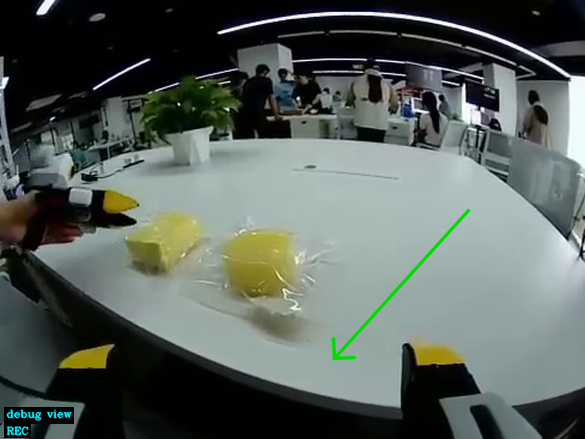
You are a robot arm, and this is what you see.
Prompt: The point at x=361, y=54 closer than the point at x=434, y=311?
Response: No

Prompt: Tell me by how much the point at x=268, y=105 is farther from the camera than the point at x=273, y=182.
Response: 2.710 metres

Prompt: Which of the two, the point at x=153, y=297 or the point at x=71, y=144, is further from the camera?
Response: The point at x=71, y=144

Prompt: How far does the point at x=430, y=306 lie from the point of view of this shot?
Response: 0.221 metres

